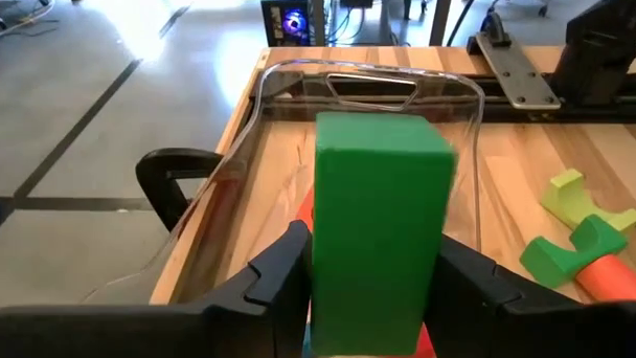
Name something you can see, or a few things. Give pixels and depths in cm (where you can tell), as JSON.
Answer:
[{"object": "green block", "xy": [382, 224], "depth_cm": 7.6}, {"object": "clear bin", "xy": [460, 97]}]

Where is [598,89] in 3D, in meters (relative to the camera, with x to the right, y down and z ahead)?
(0.299, -0.095, 0.348)

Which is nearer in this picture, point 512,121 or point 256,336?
point 256,336

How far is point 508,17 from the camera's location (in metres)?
2.403

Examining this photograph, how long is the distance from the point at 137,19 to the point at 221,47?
102.1cm

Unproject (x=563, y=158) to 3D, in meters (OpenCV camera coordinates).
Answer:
(0.247, -0.021, 0.331)

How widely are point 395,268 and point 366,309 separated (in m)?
0.015

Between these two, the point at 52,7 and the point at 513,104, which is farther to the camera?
the point at 52,7

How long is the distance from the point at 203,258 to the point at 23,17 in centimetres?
373.0

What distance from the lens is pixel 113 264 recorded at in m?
1.238

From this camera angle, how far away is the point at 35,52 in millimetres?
2490

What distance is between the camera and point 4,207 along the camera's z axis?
1.469 m

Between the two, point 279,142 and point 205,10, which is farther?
point 205,10

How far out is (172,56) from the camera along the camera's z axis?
2334 mm

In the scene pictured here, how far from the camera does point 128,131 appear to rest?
1780mm

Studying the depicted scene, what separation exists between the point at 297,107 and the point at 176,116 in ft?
5.400

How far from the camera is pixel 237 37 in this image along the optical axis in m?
2.487

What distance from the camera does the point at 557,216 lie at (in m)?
0.281
